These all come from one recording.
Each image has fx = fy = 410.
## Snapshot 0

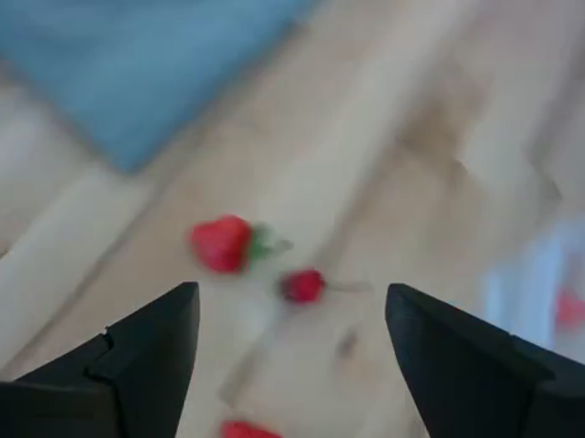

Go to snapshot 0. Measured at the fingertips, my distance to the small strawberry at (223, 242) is 107 mm.
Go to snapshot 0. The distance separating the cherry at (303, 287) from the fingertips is 118 mm.
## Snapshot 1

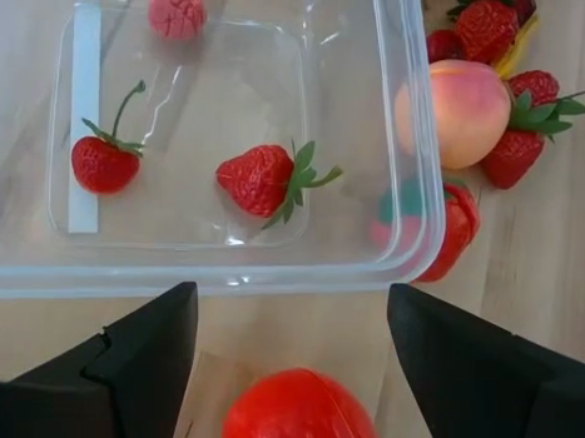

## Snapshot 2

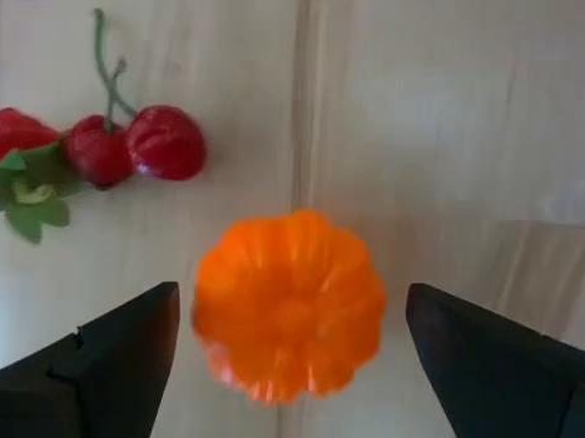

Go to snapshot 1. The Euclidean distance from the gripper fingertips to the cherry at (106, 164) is 103 mm.
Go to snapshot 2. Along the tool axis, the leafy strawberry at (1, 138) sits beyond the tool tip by 21 mm.
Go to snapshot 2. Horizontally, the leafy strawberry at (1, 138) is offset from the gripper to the left.
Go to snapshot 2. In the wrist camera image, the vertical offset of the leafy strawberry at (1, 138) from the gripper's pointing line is 40 mm up.
